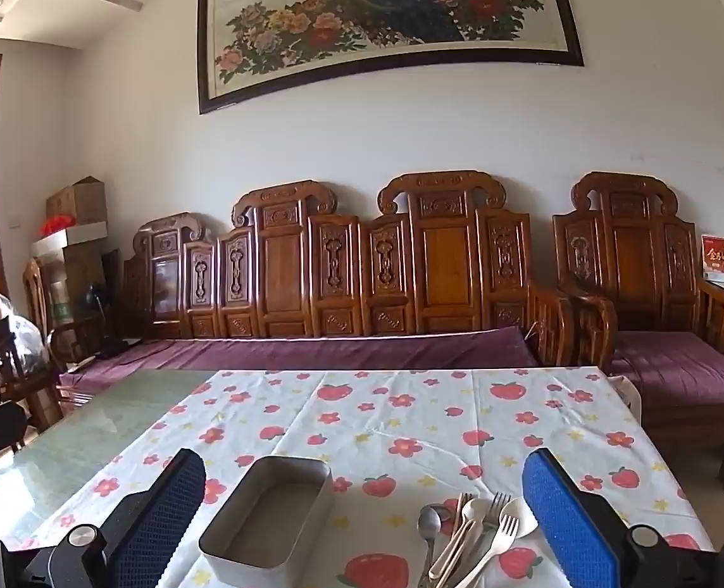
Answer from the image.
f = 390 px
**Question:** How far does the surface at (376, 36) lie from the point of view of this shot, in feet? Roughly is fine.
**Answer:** 5 feet.

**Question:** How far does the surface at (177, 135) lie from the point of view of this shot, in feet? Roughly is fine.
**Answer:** 6 feet.

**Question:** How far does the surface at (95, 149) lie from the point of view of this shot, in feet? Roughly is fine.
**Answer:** 6 feet.

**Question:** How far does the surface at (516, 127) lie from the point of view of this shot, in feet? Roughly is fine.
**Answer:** 5 feet.

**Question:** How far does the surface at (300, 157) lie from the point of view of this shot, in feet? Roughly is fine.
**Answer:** 5 feet.

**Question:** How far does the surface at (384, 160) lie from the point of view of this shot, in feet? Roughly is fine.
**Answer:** 5 feet.

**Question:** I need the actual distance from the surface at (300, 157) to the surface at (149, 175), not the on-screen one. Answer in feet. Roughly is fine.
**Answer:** 3 feet.

